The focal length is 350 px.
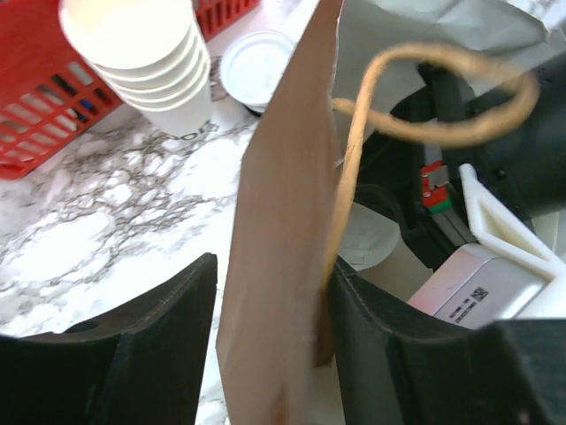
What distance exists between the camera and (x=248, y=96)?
381 mm

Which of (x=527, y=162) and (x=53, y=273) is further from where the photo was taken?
(x=53, y=273)

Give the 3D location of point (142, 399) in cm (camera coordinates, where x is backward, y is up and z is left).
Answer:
(-7.2, -3.8, 3.0)

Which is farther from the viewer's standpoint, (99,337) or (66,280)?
(66,280)

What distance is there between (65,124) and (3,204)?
120 mm

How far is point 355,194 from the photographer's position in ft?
0.662

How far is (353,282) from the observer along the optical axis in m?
0.106

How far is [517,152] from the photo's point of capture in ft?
0.404

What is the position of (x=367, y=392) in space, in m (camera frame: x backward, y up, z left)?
(-0.078, -0.040, -0.019)

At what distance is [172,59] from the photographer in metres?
0.249

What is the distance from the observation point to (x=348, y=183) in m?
0.124

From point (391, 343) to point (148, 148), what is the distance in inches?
15.98

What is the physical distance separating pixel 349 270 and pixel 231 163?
1.036 ft

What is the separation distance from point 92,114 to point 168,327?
0.380 m

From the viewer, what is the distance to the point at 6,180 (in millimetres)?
393

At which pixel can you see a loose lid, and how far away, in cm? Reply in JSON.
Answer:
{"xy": [257, 66], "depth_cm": 39.2}

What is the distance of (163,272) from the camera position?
38.5cm

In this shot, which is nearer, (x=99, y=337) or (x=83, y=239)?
(x=99, y=337)
